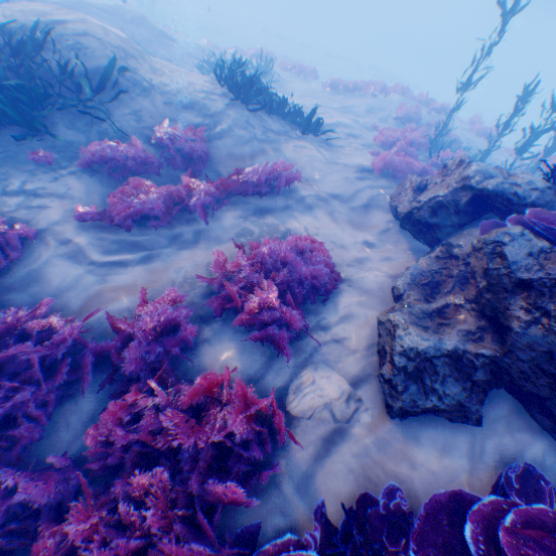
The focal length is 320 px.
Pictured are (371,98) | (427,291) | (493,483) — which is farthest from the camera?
(371,98)

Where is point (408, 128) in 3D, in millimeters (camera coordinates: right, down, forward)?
(5285, -6055, 12444)

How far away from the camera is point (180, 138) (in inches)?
284

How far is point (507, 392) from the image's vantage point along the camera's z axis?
3.90m

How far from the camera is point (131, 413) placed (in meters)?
3.95

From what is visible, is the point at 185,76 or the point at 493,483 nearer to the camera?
the point at 493,483

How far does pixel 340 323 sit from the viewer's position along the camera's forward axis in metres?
4.82

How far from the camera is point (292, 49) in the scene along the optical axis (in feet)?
122

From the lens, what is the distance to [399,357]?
3747mm

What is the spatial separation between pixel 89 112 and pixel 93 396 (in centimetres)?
555

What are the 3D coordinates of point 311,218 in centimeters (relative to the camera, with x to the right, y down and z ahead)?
(76, -134, 705)

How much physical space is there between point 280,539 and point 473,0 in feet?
261

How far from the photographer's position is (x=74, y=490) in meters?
3.79

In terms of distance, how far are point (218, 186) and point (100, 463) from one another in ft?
16.8

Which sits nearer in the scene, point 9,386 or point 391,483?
point 391,483

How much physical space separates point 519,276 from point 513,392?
1.55m

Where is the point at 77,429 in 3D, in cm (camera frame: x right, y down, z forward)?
(-245, 185, 420)

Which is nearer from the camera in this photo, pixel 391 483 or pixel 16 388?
pixel 391 483

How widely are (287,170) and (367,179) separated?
2.47 metres

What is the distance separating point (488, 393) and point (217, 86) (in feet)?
32.8

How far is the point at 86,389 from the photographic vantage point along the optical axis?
14.4 feet

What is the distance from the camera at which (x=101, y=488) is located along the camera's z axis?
3652 millimetres

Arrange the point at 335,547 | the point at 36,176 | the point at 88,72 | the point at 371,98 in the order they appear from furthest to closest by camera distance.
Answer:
the point at 371,98, the point at 88,72, the point at 36,176, the point at 335,547
